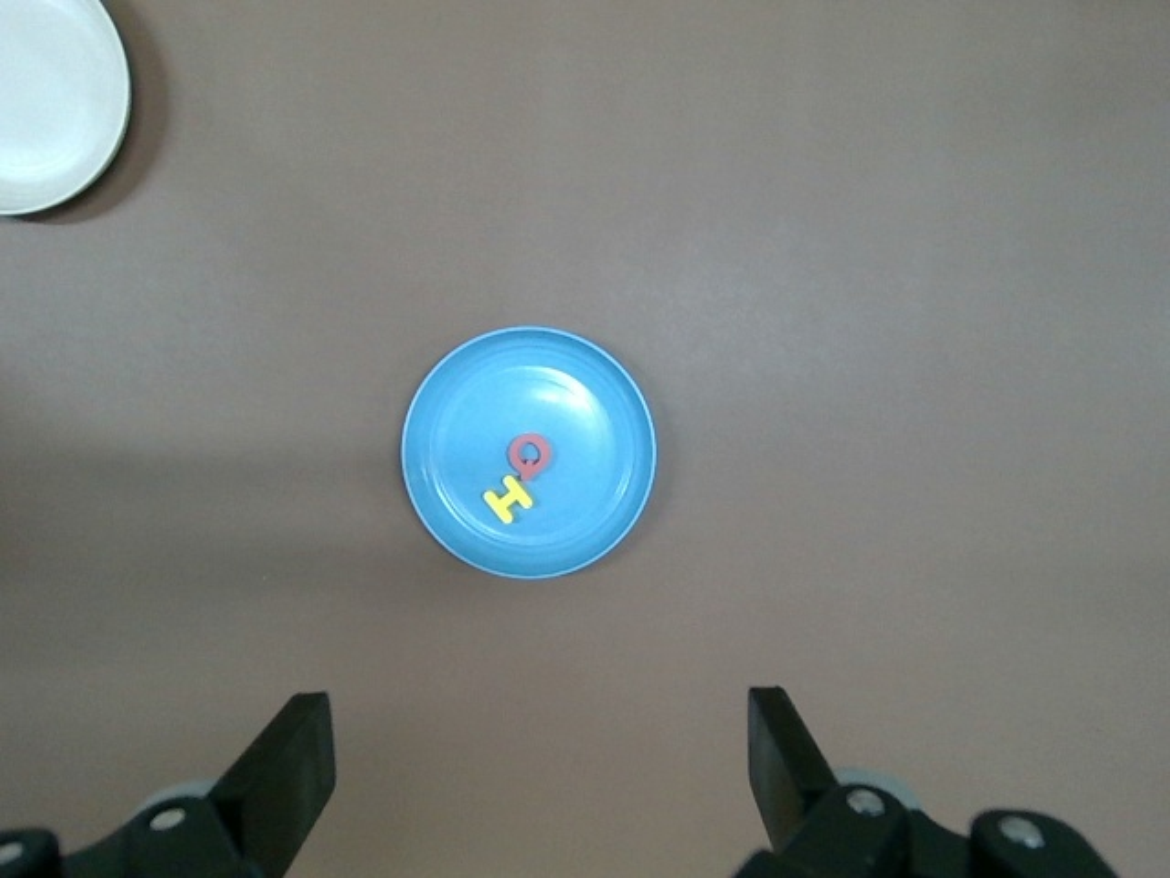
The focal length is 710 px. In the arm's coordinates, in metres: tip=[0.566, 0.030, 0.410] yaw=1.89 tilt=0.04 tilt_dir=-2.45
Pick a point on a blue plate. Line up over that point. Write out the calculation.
Blue plate: at (531, 452)
Spot straight below the gripper: (578, 477)
Gap right in the picture ~ -0.039 m
Gap up in the picture ~ 0.020 m
Picture right, in the arm's axes = (cos(yaw), sin(yaw)) = (cos(1.89), sin(1.89)) = (-0.314, 0.949)
Picture up, in the arm's axes = (-sin(yaw), cos(yaw)) = (-0.949, -0.314)
Move = gap right * picture right + gap up * picture up = -0.039 * (-0.314, 0.949) + 0.020 * (-0.949, -0.314) = (-0.007, -0.043) m
Target = tip + move = (0.566, 0.030) + (-0.007, -0.043) = (0.559, -0.013) m
Length of the move = sqrt((-0.007)**2 + (-0.043)**2) = 0.044 m
Lined up already (within 0.02 m)? 0.044 >= 0.02, so no
